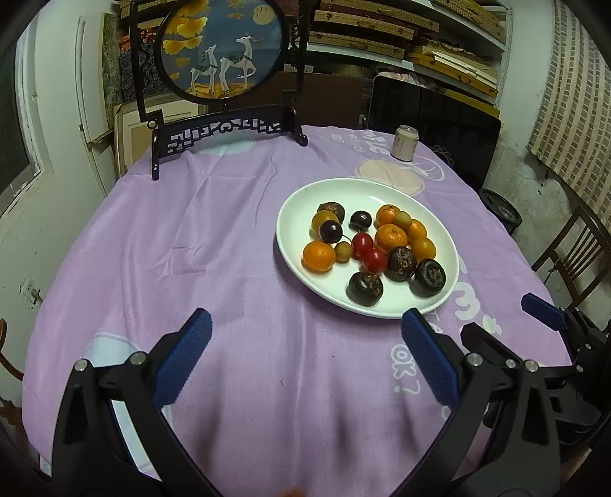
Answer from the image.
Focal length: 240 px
<question>what is distance of the surface at column 239, row 223 to the camera
(Unit: cm)</question>
<answer>32.7</answer>
<question>what is distance of the surface at column 205, row 149 to the camera
(Unit: cm)</question>
<answer>52.1</answer>
<question>what is distance of the surface at column 276, row 201 to the camera
(Unit: cm)</question>
<answer>37.6</answer>
<question>what is distance of the surface at column 415, row 210 to the camera
(Unit: cm)</question>
<answer>35.9</answer>
